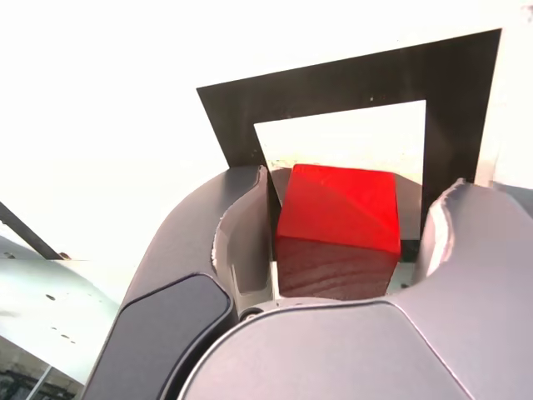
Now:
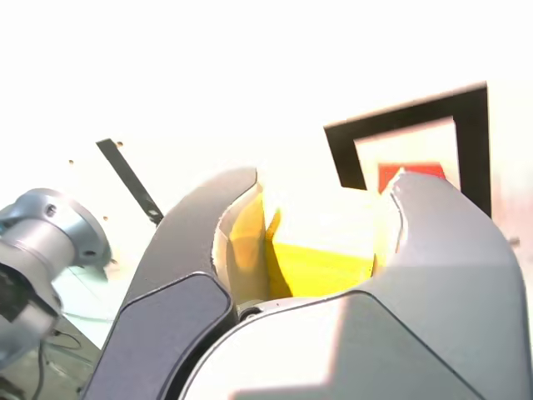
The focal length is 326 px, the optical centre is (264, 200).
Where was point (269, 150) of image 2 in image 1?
[118, 119]
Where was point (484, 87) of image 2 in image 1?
[496, 33]
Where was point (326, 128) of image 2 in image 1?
[200, 91]
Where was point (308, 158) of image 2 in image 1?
[182, 139]
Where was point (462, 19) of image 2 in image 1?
out of view
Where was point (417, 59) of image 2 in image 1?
out of view
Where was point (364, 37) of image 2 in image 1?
out of view
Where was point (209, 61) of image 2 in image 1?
out of view
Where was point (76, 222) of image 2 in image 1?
out of view
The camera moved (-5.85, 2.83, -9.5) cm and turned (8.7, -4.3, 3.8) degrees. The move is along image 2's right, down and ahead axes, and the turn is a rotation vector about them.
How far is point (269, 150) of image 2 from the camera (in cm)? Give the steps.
In image 1: (118, 119)
Lens distortion: small
Without the rotation = (118, 119) rotated by (-8.7, 4.3, -3.8) degrees = (146, 180)
Disparity in x = 146 − 269 = -123 px
Pixels from centre = 146 − 264 = -118 px
Depth = (focal length × move right − pixels from centre × move ahead) / disparity = (326 × (-5.85) − (-118) × (-9.5)) / (-123) = (-1907.1 − 1121) / (-123) = -3028.1 / (-123) = 24.6 cm
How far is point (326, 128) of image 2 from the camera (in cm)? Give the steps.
In image 1: (200, 91)
Lens distortion: small
Without the rotation = (200, 91) rotated by (-8.7, 4.3, -3.8) degrees = (222, 148)
Disparity in x = 222 − 326 = -104 px
Pixels from centre = 222 − 264 = -42 px
Depth = (focal length × move right − pixels from centre × move ahead) / disparity = (326 × (-5.85) − (-42) × (-9.5)) / (-104) = (-1907.1 − 399) / (-104) = -2306.1 / (-104) = 22.2 cm
